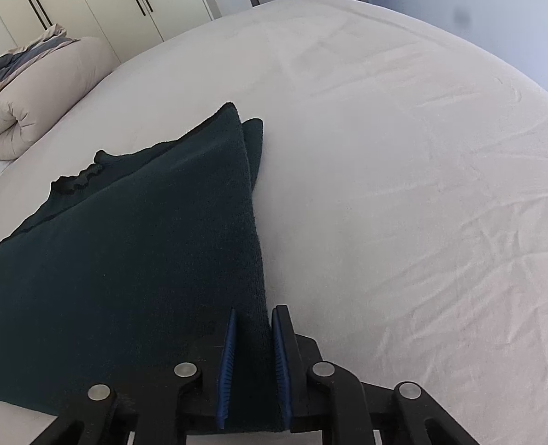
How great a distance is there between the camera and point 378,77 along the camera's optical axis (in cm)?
27.6

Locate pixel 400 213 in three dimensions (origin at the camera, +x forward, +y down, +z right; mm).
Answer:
(165, -7, 78)

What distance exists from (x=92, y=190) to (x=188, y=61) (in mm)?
484

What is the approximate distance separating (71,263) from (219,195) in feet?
0.49

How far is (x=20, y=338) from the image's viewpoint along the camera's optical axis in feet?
0.55

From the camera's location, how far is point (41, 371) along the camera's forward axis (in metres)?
0.14

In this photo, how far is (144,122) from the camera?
1.335ft

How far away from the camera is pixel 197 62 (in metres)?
0.57

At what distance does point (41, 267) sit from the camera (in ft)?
0.72

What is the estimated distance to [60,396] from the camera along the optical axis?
0.424 ft

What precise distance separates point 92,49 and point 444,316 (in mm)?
1687

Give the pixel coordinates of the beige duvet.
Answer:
(31, 97)

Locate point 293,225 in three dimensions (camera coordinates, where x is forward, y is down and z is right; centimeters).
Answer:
(18.2, 0.2, 1.3)

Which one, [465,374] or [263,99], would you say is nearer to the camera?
[465,374]

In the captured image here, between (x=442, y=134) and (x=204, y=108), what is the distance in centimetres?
29.3

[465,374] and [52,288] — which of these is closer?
[465,374]

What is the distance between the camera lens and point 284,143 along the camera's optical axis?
0.24 metres

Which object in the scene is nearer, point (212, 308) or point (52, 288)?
point (212, 308)
